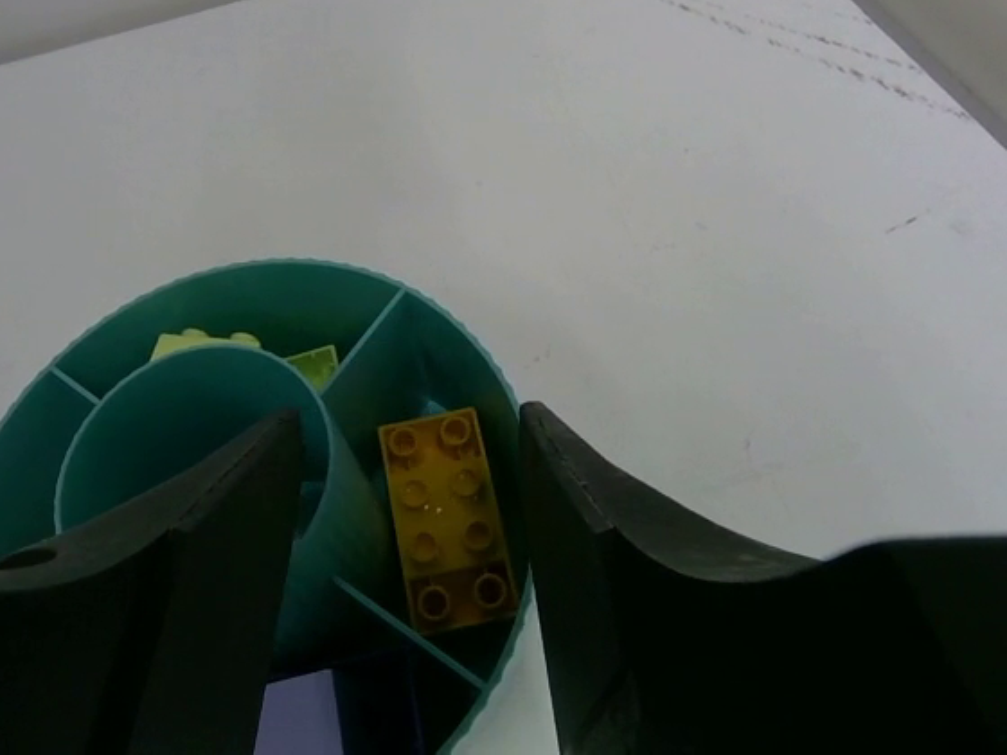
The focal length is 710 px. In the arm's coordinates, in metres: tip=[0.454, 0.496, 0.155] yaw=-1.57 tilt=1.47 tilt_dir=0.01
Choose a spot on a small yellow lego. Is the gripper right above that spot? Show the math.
Small yellow lego: pixel (445, 511)
Spot straight below the gripper: (434, 531)
Gap right in the image ≈ 0.003 m
Gap up in the image ≈ 0.006 m
Image right, in the arm's axes = (cos(yaw), sin(yaw)) = (cos(-1.57), sin(-1.57)) = (0.001, -1.000)
Image up, in the arm's axes = (-sin(yaw), cos(yaw)) = (1.000, 0.001)
Move = gap right × image right + gap up × image up = 0.003 × (0.001, -1.000) + 0.006 × (1.000, 0.001) = (0.006, -0.003) m
Goal = tip + move = (0.454, 0.496) + (0.006, -0.003) = (0.460, 0.493) m
Distance to move = √(0.006² + (-0.003)²) = 0.007 m
Lined up (within 0.02 m)? 0.007 < 0.02, so yes
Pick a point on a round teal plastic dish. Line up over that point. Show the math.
Round teal plastic dish: pixel (105, 408)
Spot straight below the gripper: (434, 531)
Gap right in the image ≈ -0.073 m
Gap up in the image ≈ 0.010 m
Image right, in the arm's axes = (cos(yaw), sin(yaw)) = (cos(-1.57), sin(-1.57)) = (0.001, -1.000)
Image up, in the arm's axes = (-sin(yaw), cos(yaw)) = (1.000, 0.001)
Move = gap right × image right + gap up × image up = -0.073 × (0.001, -1.000) + 0.010 × (1.000, 0.001) = (0.010, 0.073) m
Goal = tip + move = (0.454, 0.496) + (0.010, 0.073) = (0.464, 0.569) m
Distance to move = √(0.010² + 0.073²) = 0.074 m
Already lined up (within 0.02 m)? 0.074 ≥ 0.02, so no
